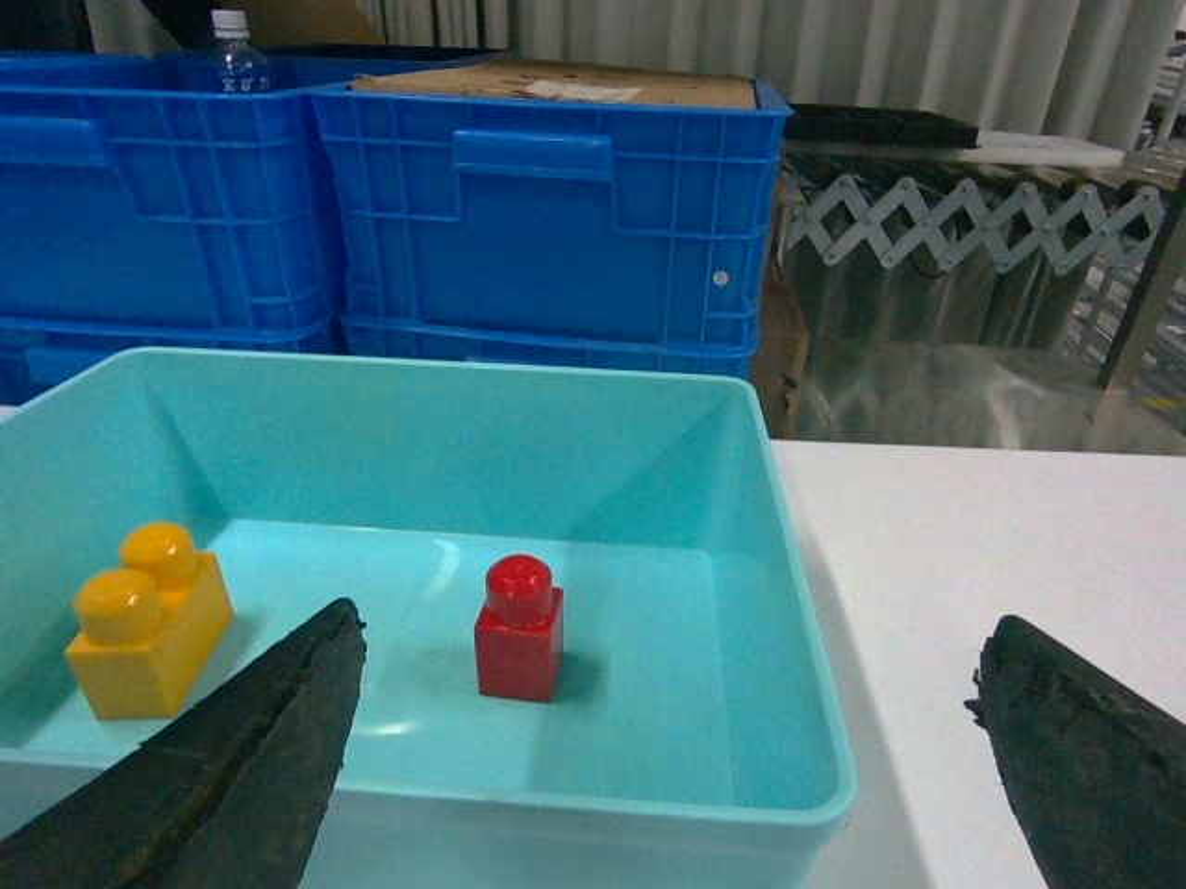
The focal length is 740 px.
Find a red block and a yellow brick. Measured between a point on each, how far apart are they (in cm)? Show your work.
Red block: pixel (521, 632), depth ≈ 28.7 cm
Yellow brick: pixel (147, 617), depth ≈ 27.5 cm
Offset in the image plane ≈ 13.8 cm
Depth offset = 28.7 − 27.5 = 1.2 cm
Straight-line distance = √(offset in the image plane² + depth offset²) = √(13.8² + 1.2²) = 13.9 cm
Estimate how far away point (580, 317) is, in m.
0.540
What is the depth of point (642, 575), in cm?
38.1
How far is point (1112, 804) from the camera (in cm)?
7.7
